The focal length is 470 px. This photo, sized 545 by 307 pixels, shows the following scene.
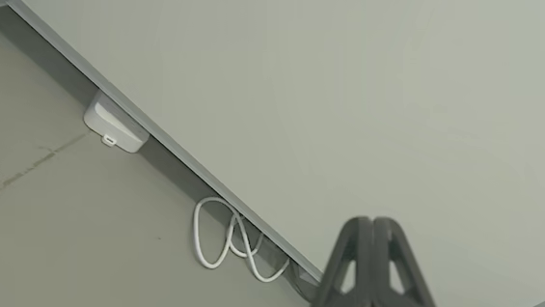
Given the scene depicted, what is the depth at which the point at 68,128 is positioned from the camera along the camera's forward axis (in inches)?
31.44

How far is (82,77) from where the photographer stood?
88.3 cm

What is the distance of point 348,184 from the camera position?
772 mm

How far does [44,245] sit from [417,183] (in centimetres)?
52.2

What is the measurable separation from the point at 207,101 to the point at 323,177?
0.211 metres

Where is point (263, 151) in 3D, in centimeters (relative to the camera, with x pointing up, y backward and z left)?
(0.3, -78.4, 1.1)

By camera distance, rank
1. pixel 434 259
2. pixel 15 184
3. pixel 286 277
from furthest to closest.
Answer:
pixel 286 277 → pixel 434 259 → pixel 15 184

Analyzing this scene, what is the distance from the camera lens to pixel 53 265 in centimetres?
64.3

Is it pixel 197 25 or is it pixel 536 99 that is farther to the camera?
pixel 197 25

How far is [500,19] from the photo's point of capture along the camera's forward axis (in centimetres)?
59.8

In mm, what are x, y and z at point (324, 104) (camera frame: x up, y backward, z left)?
(73, -720, -79)

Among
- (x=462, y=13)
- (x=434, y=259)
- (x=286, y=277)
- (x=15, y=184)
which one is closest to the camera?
(x=462, y=13)

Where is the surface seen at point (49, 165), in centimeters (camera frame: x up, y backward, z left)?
(-2.0, -73.6, 30.0)

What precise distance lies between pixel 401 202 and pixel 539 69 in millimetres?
297

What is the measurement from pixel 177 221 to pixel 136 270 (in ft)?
0.420

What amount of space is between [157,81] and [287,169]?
0.764 ft

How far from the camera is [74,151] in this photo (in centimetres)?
78.0

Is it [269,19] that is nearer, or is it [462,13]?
[462,13]

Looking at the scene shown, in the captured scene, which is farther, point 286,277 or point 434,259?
point 286,277

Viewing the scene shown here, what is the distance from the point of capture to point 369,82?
686 mm

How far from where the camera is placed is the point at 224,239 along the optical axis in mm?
872

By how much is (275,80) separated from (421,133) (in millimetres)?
231

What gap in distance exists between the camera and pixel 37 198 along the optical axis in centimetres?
68.9
